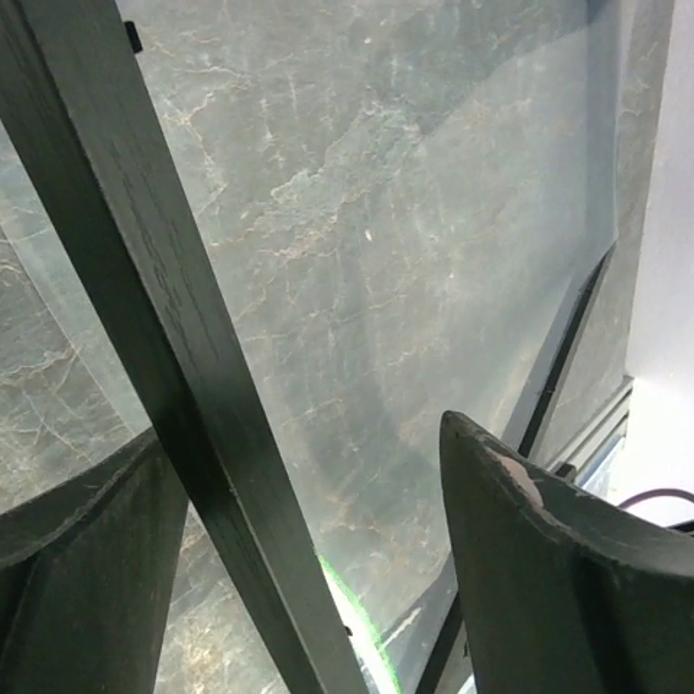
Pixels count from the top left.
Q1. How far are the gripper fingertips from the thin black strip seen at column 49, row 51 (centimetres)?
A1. 9.5

